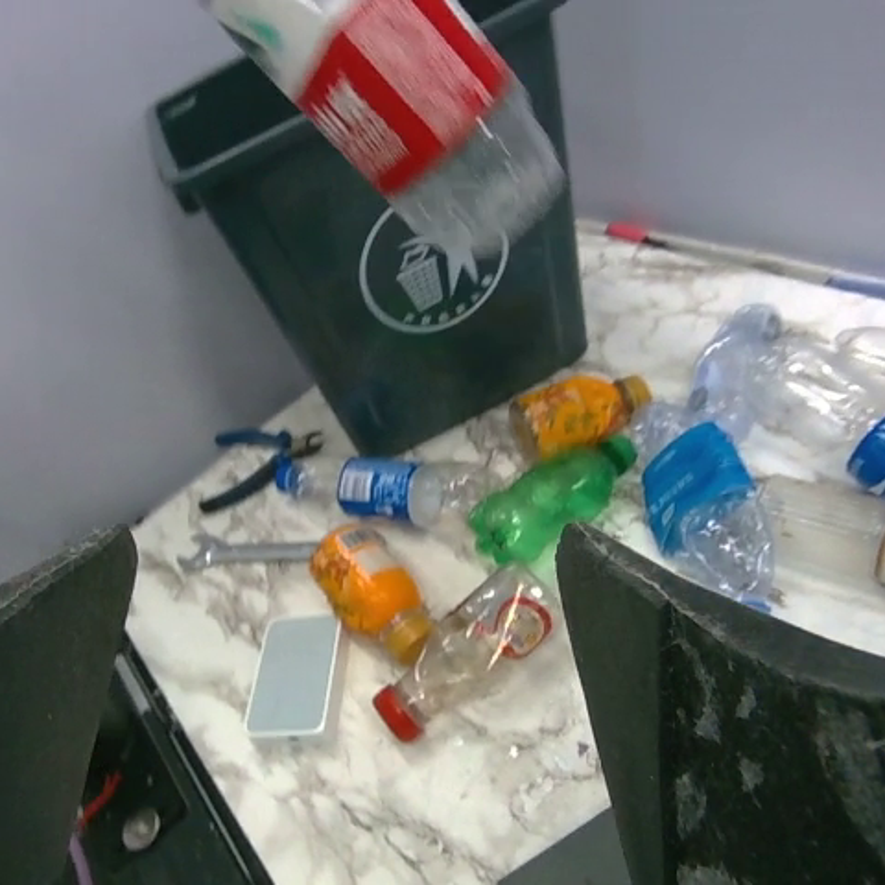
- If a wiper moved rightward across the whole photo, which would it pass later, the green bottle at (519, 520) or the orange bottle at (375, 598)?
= the green bottle
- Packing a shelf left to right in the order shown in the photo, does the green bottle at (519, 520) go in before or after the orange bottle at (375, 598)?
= after
